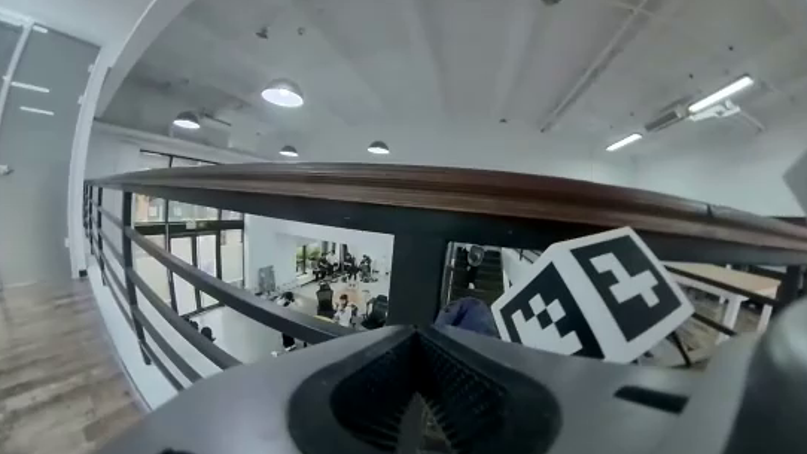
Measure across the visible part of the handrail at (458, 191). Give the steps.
Real size ≈ 4.8 cm
Endpoints: (457, 212), (461, 169)
Size in pixels = √((461 − 457)² + (212 − 169)²) = 43 px
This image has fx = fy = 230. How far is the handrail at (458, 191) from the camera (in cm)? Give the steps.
Depth = focal length × real size / size in pixels = 230 × 4.8 / 43 = 25.7 cm
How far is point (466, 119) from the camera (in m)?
6.126
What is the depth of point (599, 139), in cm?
503.0
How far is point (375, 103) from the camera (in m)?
5.534
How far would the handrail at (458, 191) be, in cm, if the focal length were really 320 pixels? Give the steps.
Depth = focal length × real size / size in pixels = 320 × 4.8 / 43 = 35.7 cm
